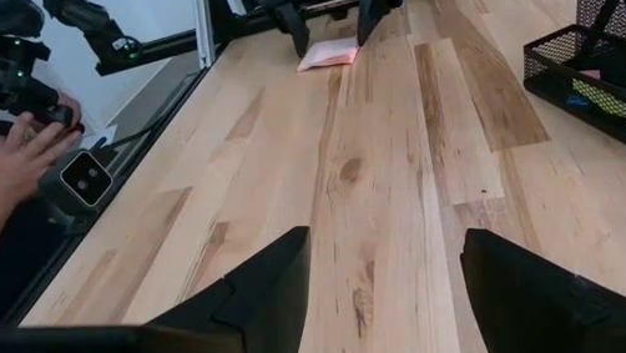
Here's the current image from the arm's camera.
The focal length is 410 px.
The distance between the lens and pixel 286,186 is 34.5 centimeters.
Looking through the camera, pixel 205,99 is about 55.9 centimeters away.
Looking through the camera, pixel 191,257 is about 30.9 centimeters away.
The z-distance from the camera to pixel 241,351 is 5.8 centimeters.
